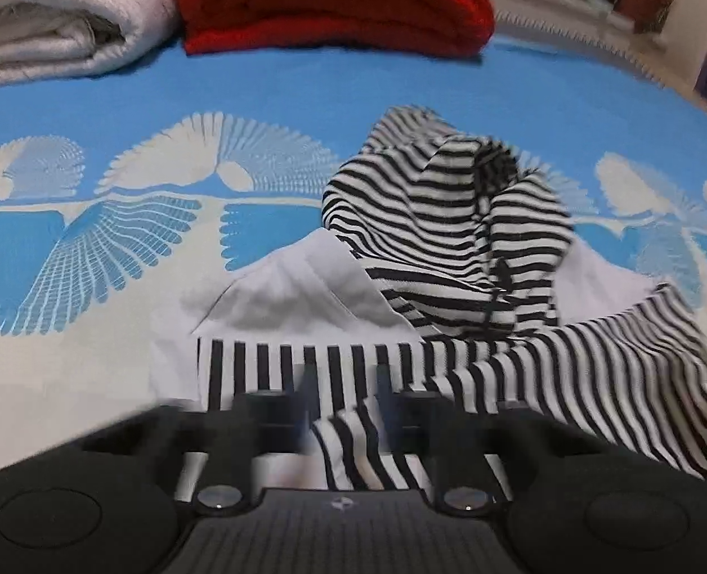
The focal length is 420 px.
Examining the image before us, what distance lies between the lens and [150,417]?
0.280 feet

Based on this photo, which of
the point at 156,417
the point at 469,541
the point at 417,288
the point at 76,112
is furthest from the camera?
the point at 76,112

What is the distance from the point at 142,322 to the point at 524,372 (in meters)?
0.269

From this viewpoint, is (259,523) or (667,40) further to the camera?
(667,40)

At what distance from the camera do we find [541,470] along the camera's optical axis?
0.066 m

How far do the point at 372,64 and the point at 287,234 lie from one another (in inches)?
17.07

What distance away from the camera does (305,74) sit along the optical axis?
574 mm

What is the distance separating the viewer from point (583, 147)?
539 mm

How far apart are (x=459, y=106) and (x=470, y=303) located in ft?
1.356

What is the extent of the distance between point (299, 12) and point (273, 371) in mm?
614

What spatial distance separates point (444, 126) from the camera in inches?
18.28

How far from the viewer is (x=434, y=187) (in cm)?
37.6

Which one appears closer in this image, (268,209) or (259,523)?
(259,523)

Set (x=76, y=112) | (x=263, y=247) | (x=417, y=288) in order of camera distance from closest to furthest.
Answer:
(x=417, y=288)
(x=263, y=247)
(x=76, y=112)

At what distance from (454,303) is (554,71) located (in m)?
0.786

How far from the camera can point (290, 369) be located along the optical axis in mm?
263

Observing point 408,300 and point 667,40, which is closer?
point 408,300

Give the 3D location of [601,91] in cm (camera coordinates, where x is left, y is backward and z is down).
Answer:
(-55.6, -73.9, -42.9)

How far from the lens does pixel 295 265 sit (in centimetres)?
27.3

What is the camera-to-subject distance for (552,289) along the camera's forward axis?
33.1cm

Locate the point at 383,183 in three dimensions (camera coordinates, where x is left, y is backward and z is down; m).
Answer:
(-0.027, -0.369, -0.093)

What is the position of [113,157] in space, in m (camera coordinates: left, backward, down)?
(0.271, -0.403, -0.145)

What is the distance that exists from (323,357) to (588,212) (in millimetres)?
365
